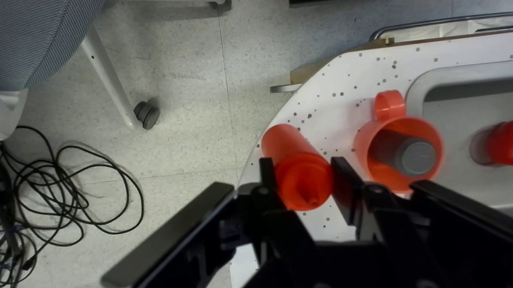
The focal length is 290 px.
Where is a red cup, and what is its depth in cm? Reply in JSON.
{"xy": [499, 142], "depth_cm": 30.2}
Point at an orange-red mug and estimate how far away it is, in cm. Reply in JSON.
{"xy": [412, 126], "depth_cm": 20.9}
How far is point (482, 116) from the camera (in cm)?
31.3
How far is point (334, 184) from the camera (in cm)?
16.0
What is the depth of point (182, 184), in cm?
84.5
